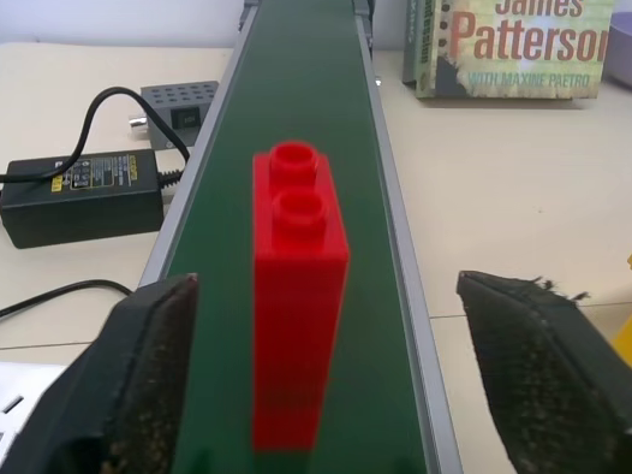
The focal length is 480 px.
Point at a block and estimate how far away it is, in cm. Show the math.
Location: (298, 290)
Opposite edges: (254, 297), (343, 297)
Size in the image = 343 - 254 = 89 px
Physical size ≈ 1.6 cm
Depth = focal length * physical size / size in the image = 480 * 1.6 / 89 = 8.6 cm
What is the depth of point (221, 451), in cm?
11.9
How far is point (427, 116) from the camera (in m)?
0.424
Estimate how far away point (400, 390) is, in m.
0.135
